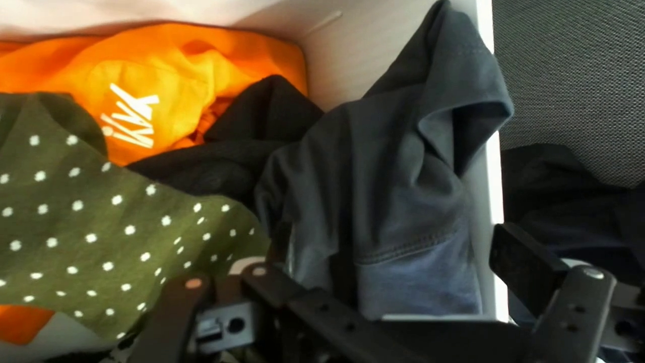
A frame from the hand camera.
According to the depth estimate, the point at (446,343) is 3.4 inches from the camera.
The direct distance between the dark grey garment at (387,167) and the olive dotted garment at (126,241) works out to 4.4 inches.
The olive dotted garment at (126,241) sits 6.1 inches from the camera.
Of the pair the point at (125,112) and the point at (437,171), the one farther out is the point at (125,112).
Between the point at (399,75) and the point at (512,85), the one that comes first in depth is the point at (399,75).
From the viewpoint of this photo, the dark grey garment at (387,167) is 5.7 inches away.
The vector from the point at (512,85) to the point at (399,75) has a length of 11.1 inches.
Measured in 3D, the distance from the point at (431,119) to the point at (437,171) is 0.8 inches.
